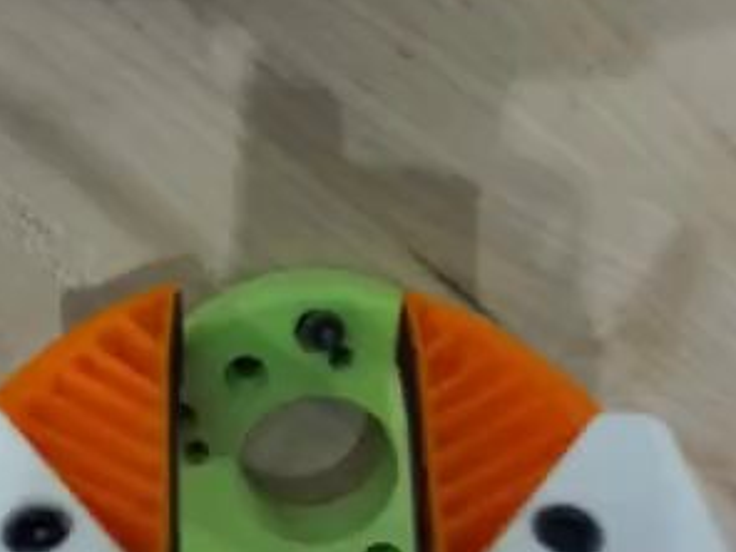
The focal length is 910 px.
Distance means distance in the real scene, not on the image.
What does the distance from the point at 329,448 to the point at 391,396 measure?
33 mm

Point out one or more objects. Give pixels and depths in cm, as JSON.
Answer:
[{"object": "lime-green disc", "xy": [299, 473], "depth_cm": 22.8}]

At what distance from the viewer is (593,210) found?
0.727 feet

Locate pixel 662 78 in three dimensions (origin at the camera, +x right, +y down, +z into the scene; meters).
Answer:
(0.066, -0.045, 0.215)

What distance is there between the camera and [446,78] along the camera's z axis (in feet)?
0.686

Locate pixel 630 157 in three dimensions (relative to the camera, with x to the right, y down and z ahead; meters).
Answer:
(0.060, -0.027, 0.219)

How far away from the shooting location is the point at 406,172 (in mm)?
214

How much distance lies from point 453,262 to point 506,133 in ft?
0.106

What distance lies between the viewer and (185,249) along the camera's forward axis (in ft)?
0.694

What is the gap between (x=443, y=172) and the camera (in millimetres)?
215

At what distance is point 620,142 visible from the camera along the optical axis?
21.8 centimetres

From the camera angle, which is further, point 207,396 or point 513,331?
point 513,331

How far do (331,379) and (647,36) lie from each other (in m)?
0.105

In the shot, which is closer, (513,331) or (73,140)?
(73,140)

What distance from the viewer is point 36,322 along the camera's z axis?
8.34 inches

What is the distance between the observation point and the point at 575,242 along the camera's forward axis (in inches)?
8.79

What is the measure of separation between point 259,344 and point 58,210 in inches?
2.27
